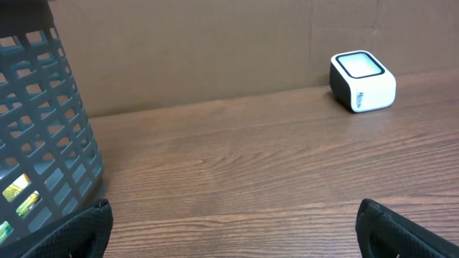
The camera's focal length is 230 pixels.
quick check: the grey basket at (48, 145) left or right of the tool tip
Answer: Left.
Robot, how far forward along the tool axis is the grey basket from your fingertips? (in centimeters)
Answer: 14.6cm.
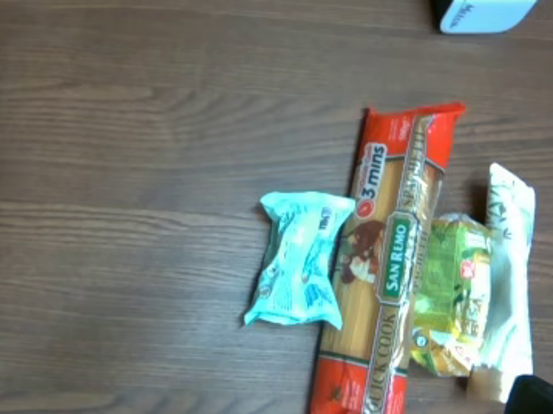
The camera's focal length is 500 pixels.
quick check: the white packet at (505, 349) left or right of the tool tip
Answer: Right.
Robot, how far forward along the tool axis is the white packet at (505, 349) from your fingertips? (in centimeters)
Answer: 26.0cm.
